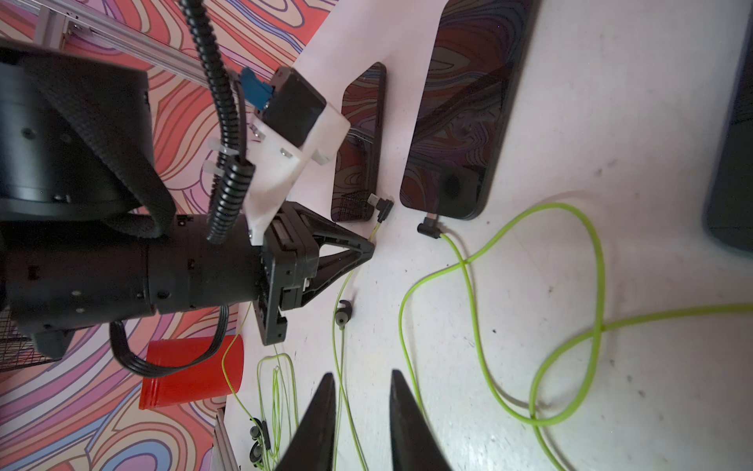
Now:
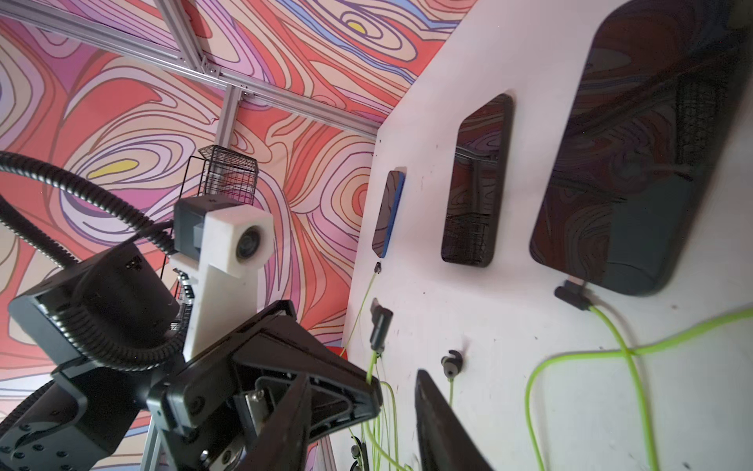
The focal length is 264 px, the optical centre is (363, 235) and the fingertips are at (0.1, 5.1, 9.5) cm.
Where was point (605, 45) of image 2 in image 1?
[449, 47]
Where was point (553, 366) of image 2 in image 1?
[418, 289]
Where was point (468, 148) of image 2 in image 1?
[358, 128]
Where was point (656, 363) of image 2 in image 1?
[479, 265]
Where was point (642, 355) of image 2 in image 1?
[471, 262]
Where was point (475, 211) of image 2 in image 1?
[365, 188]
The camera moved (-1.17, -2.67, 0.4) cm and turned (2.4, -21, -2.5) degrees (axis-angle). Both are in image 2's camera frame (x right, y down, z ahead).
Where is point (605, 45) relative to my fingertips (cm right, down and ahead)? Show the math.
Match in image 1: (449, 47)
Lens distortion: small, but non-square pixels can throw off triangulation
Depth by eye ≈ 16.4 cm
Right of the camera ≈ 15.1 cm
Down from the camera ≈ -11.0 cm
Offset = (right, down, depth) − fingertips = (15.1, -11.0, 16.4) − (0.1, 5.1, 9.5) = (15.0, -16.1, 6.9) cm
Between the fingers? no
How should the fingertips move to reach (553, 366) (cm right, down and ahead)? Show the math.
Match in image 1: (418, 289)
Lens distortion: small, but non-square pixels can throw off triangulation
Depth by eye ≈ 16.3 cm
Right of the camera ≈ 11.8 cm
Down from the camera ≈ 7.5 cm
Offset = (right, down, depth) − fingertips = (11.8, 7.5, 16.3) − (0.1, 5.1, 9.5) = (11.7, 2.4, 6.8) cm
Between the fingers? no
